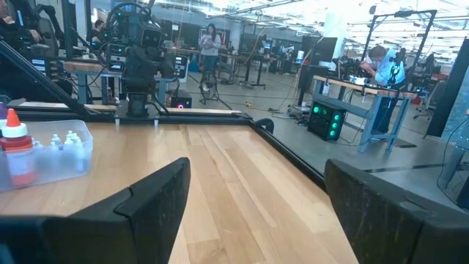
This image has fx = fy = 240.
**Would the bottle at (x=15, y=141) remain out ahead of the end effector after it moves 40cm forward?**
no

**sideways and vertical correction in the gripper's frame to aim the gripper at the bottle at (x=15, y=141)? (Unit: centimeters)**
To center the bottle at (x=15, y=141) on the tool axis, the gripper moves 33.5cm left and 8.1cm down.

